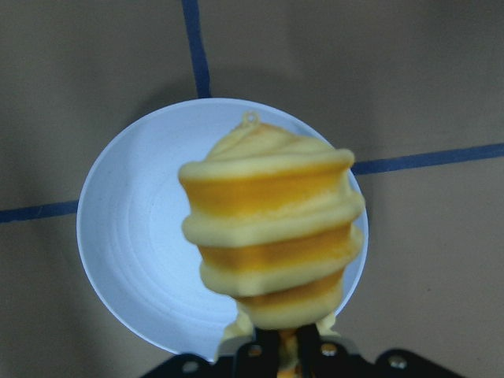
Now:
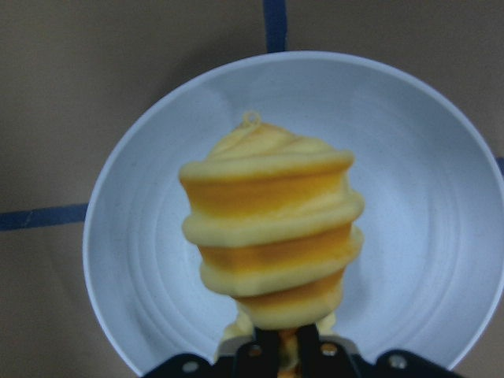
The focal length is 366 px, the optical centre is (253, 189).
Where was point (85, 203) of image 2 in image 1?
[77, 200]
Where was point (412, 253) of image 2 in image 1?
hidden
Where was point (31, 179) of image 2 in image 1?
[41, 184]
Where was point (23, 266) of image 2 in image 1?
[36, 245]
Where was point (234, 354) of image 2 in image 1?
on the gripper
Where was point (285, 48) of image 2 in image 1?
[211, 95]
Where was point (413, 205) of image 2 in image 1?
hidden
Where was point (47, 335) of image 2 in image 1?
[53, 296]
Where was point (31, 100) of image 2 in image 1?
[41, 130]
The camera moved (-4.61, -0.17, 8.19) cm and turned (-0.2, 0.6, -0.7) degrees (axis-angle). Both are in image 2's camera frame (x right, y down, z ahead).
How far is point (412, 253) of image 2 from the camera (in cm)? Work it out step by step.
In image 1: hidden, so can't triangulate
Estimated depth ≈ 19.7 cm
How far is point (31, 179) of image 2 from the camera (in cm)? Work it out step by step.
In image 1: (41, 184)
Lens distortion: small
With the camera's turn undone = (41, 184) rotated by (0.2, -0.6, 0.7) degrees = (36, 180)
Shift in x = 36 - 31 = 5 px, too small to triangulate
Estimated depth ≈ 18.7 cm
